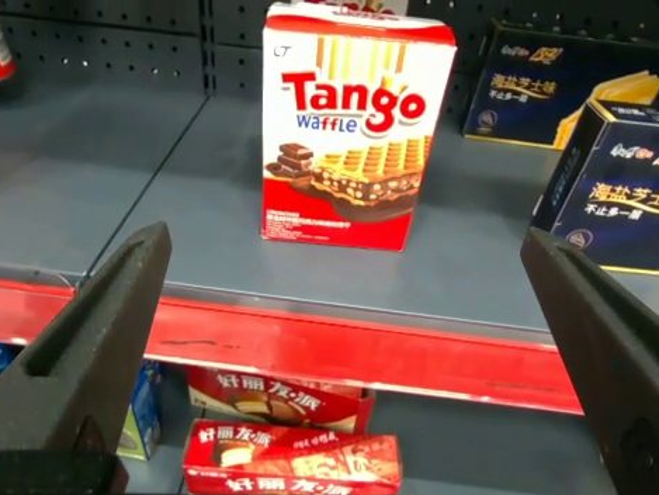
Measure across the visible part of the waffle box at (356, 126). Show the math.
Actual size ≈ 9.4 cm
Edges: (263, 118), (432, 134)
Size in the image = sqrt((432 - 263)^2 + (134 - 118)^2) = 170 px
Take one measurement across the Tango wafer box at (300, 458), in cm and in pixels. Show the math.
Actual size ≈ 23.2 cm
Edges: (184, 456), (399, 461)
Size in the image = sqrt((399 - 184)^2 + (461 - 456)^2) = 215 px
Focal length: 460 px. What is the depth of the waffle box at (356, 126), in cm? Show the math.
Distance from the camera = focal length * actual size / size in the image = 460 * 9.4 / 170 = 25.4 cm
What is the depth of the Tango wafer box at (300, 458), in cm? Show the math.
Distance from the camera = focal length * actual size / size in the image = 460 * 23.2 / 215 = 49.6 cm
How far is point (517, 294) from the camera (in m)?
0.289
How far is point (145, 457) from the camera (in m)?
0.570
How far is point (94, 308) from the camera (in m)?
0.091
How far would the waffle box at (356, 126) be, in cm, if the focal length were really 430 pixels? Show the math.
Distance from the camera = focal length * actual size / size in the image = 430 * 9.4 / 170 = 23.8 cm
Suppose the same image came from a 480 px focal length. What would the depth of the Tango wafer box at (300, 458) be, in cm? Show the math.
Distance from the camera = focal length * actual size / size in the image = 480 * 23.2 / 215 = 51.8 cm
